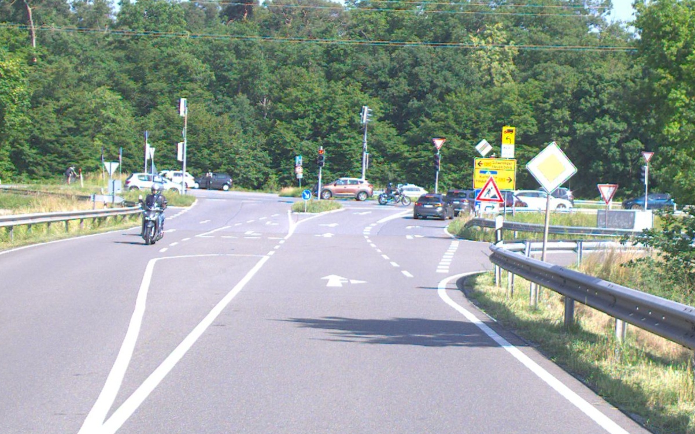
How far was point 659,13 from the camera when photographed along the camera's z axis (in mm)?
69474

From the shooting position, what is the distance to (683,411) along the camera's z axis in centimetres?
1406

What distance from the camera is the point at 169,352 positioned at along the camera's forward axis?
747 inches

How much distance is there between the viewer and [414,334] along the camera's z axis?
21881 millimetres

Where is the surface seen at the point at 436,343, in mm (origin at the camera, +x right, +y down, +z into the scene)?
(927, 1304, 20531)

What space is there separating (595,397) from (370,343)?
5.28m

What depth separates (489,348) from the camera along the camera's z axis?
19.9 meters

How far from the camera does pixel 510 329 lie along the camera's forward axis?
75.2 feet

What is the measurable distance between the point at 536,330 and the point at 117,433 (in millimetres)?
11072

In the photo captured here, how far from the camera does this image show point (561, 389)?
16.0m

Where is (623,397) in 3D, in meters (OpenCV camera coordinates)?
(2.13, 1.38, 15.23)

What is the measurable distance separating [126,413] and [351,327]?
8981 mm

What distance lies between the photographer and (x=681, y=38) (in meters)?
68.1

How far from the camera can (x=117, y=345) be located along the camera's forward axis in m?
19.7

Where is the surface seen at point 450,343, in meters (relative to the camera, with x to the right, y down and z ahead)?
(1.07, 1.31, 20.57)

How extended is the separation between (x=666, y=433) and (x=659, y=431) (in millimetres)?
49
